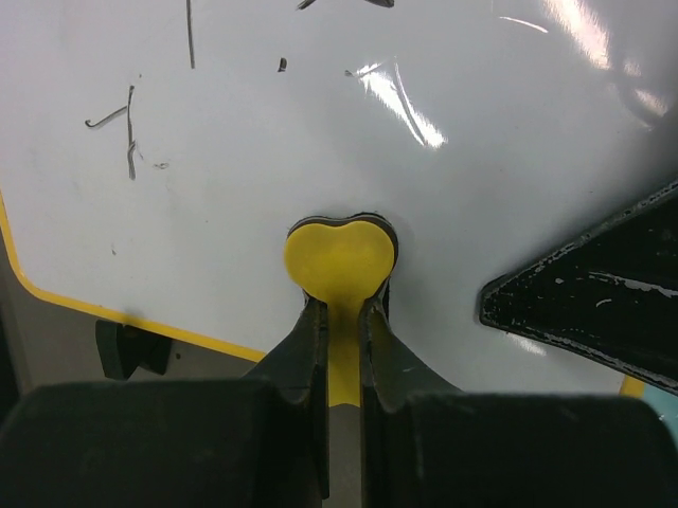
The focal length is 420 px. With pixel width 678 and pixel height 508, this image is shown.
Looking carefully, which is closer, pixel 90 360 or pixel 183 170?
pixel 183 170

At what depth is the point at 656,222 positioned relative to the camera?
0.103m

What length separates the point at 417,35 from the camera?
0.126 meters

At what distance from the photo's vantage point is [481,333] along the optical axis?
0.516ft

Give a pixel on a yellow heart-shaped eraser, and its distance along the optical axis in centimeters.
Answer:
(339, 262), 13.6 centimeters

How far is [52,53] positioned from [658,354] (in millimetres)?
247

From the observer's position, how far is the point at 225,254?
175 millimetres

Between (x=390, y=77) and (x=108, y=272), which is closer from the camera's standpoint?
(x=390, y=77)

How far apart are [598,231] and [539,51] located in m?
0.054

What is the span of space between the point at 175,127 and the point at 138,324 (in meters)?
0.101

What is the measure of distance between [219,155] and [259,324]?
0.074 metres

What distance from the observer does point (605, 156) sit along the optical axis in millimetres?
121

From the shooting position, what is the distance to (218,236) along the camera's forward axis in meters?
0.173

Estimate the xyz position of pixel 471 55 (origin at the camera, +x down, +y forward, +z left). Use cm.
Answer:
(-6.0, 12.3, -3.8)

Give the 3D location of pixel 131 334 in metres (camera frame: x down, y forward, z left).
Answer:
(0.040, 0.205, 0.106)

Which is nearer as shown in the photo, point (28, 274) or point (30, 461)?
point (30, 461)

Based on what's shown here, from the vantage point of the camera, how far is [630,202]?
0.408ft

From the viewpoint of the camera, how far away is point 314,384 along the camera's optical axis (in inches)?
3.23
